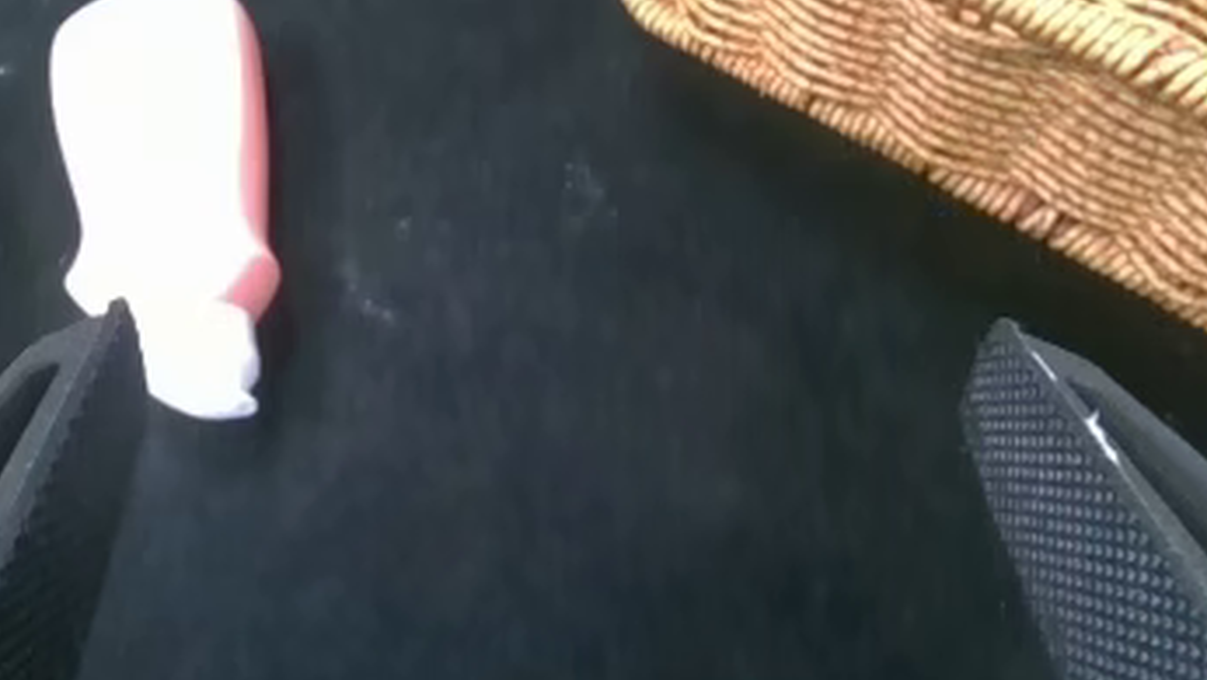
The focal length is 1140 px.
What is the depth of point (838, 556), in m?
0.24
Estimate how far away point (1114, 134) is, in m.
0.21
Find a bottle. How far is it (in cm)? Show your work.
Position in the image: (155, 50)
Edges: (79, 208), (267, 193)
Span in the image = sqrt((267 - 79)^2 + (208 - 193)^2) = 189 px
True span: about 4.8 cm
Distance from the camera = focal length * true span / span in the image = 1140 * 4.8 / 189 = 29.0 cm
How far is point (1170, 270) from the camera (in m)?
0.23
